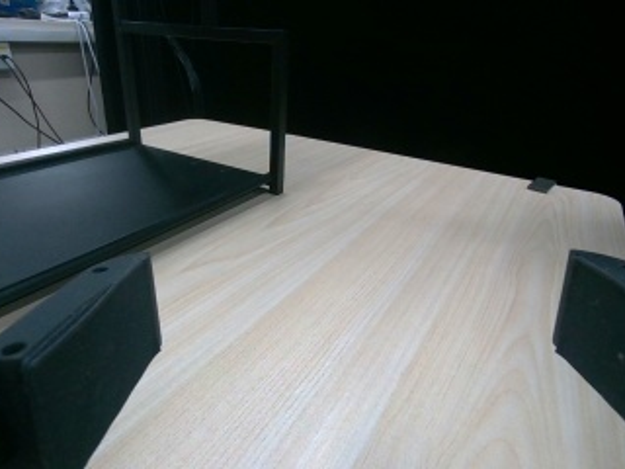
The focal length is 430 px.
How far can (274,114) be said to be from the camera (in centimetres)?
35.5

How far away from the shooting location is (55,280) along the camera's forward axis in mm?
241

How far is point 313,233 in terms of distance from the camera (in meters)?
0.32

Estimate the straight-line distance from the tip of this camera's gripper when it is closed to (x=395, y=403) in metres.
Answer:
0.09

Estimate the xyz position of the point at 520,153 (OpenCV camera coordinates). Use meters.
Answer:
(0.485, -0.189, 0.975)

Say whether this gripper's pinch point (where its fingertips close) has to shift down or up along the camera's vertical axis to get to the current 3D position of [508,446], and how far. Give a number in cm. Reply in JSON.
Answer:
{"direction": "down", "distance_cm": 7.3}

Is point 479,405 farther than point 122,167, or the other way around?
point 122,167

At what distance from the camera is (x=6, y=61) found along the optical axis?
4.497ft

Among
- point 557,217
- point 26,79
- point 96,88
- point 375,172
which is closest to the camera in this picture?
point 557,217

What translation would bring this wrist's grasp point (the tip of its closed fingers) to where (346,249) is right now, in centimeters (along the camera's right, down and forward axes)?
(1.2, 0.3, 18.5)

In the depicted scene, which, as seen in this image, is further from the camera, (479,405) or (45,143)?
(45,143)

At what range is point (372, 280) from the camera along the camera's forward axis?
0.860 ft

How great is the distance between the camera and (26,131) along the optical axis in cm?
149.7

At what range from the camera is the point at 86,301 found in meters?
0.07

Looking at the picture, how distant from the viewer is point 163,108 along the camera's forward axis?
1419 mm

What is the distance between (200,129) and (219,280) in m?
0.41

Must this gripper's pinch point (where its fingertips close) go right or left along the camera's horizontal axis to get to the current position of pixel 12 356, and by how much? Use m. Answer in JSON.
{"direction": "left", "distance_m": 0.052}

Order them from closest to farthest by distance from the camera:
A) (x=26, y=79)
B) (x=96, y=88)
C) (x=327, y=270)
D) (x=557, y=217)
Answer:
(x=327, y=270) < (x=557, y=217) < (x=26, y=79) < (x=96, y=88)

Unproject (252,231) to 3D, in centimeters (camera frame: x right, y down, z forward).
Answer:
(-4.4, -0.2, 31.8)

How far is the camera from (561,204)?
407 mm

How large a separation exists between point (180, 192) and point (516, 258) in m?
0.27

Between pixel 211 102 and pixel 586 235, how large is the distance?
4.191ft

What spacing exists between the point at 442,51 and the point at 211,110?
765 mm

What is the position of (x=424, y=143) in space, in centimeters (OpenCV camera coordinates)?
(29.0, -23.5, 108.9)

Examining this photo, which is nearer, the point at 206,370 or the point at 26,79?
the point at 206,370

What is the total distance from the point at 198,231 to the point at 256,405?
0.561ft

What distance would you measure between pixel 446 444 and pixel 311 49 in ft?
3.80
